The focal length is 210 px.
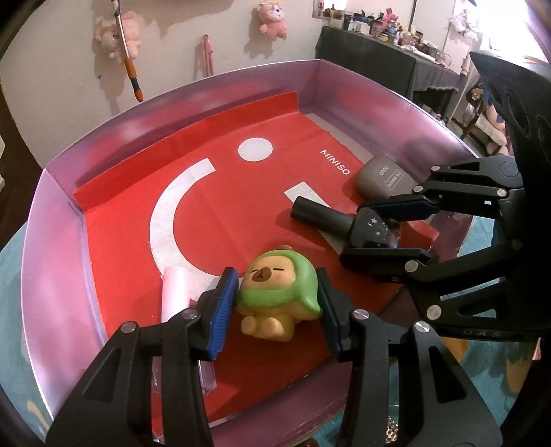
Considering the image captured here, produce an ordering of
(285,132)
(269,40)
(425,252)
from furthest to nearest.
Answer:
(269,40)
(285,132)
(425,252)

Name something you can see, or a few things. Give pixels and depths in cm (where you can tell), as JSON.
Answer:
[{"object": "green-hooded bear toy", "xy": [279, 296], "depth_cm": 8.7}, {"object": "white roll", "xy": [176, 292], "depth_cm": 10.5}, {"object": "bottle", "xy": [368, 230], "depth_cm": 12.5}, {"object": "pink box", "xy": [52, 258]}]

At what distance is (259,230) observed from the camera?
147mm

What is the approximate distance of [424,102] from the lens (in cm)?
138.0

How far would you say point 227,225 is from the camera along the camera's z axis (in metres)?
0.149

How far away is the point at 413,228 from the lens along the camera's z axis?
0.147m

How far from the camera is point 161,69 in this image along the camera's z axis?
2.356 feet

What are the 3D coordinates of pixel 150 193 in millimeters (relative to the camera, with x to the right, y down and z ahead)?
(-106, -22, 161)

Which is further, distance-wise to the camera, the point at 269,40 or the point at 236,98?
the point at 269,40

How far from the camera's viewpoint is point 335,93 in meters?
0.209

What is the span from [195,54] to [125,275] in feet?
3.603

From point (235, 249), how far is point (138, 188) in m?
0.110

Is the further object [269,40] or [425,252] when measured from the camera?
[269,40]

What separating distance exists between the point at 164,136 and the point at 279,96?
12.5cm

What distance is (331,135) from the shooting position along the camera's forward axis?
20.4 cm

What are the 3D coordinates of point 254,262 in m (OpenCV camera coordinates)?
(-0.010, 0.022, 0.108)

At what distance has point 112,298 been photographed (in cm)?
11.1

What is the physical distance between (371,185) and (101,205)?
237 mm
